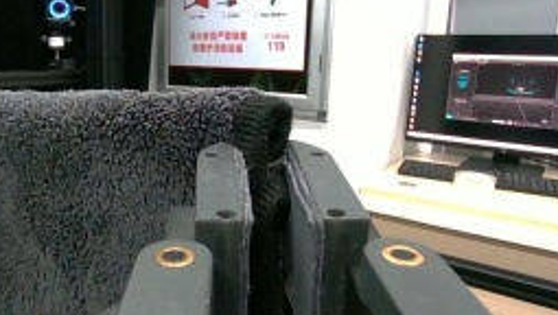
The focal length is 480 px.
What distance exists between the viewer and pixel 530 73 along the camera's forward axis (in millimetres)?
1488

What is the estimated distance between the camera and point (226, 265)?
0.077 meters

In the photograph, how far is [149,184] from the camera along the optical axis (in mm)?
118

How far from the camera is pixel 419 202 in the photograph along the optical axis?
1287 millimetres

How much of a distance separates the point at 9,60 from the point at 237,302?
1.400 m

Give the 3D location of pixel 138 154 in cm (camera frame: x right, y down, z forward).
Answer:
(-3.6, -0.1, 11.9)

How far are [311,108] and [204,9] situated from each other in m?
0.478

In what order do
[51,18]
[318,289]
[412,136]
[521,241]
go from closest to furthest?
[318,289]
[521,241]
[51,18]
[412,136]

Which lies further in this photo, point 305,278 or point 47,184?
point 47,184

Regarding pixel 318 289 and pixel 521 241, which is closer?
pixel 318 289

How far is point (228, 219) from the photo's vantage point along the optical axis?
0.249 feet

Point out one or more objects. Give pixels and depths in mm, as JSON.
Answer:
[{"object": "towel", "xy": [86, 206], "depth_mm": 139}]

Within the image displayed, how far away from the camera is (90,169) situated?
13.4 centimetres

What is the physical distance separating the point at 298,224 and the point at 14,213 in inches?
4.75

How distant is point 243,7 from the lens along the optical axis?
4.641 feet

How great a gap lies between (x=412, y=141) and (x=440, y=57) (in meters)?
0.290

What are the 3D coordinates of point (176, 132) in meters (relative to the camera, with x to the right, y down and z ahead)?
(-0.024, -0.006, 0.110)

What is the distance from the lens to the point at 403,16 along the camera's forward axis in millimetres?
1565
